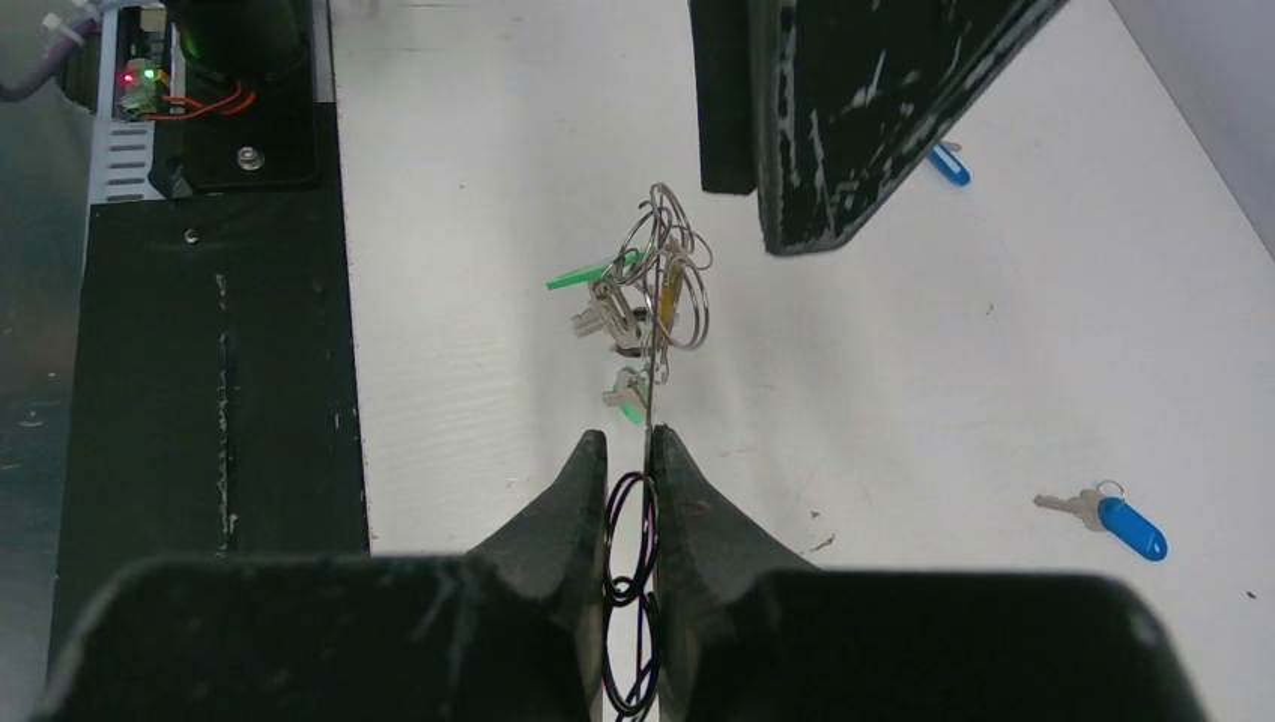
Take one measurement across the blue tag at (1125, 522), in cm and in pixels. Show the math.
Physical size: about 4.8 cm
Edge pixels: (1100, 502), (1165, 555)
Size in the image = sqrt((1165 - 1100)^2 + (555 - 502)^2) = 84 px
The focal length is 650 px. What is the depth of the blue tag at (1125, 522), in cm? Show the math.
Distance from the camera = focal length * physical size / size in the image = 650 * 4.8 / 84 = 37.1 cm
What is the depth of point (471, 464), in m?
0.336
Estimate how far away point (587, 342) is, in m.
0.375
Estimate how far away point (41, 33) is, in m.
0.381
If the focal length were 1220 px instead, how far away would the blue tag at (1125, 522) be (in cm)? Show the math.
Distance from the camera = focal length * physical size / size in the image = 1220 * 4.8 / 84 = 69.7 cm
